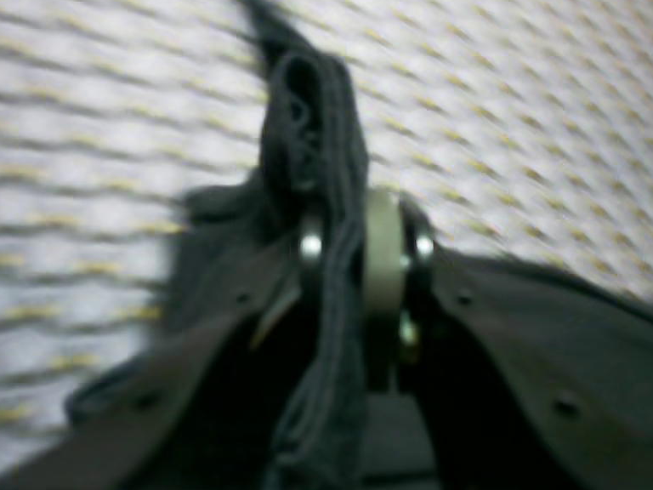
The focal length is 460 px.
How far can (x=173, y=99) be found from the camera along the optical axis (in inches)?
9.27

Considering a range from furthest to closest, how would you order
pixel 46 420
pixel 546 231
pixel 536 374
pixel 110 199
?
pixel 546 231
pixel 110 199
pixel 46 420
pixel 536 374

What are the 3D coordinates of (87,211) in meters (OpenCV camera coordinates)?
(-0.106, -0.015, 0.211)

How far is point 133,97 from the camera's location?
23.0 cm

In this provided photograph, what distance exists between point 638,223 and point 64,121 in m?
0.352

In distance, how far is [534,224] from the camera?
0.282 meters

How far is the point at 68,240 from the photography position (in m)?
0.206

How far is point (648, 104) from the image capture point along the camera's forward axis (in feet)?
1.117

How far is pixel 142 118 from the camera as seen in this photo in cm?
22.9

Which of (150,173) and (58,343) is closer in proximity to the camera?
(58,343)

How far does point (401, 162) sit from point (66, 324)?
18.5cm

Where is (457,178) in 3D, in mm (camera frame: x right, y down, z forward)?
(79, -40, 274)

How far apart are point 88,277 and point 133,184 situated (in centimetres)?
4.7

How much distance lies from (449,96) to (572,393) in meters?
0.255

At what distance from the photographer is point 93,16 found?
236mm

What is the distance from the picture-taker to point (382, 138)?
26.5 centimetres

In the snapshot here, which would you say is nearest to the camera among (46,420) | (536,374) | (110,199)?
(536,374)

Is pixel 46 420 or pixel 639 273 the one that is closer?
pixel 46 420

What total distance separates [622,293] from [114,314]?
29.1 cm

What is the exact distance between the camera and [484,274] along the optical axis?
0.832 ft

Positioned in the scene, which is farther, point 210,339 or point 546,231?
point 546,231

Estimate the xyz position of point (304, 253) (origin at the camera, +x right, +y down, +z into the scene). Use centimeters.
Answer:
(-0.4, 0.2, 9.8)
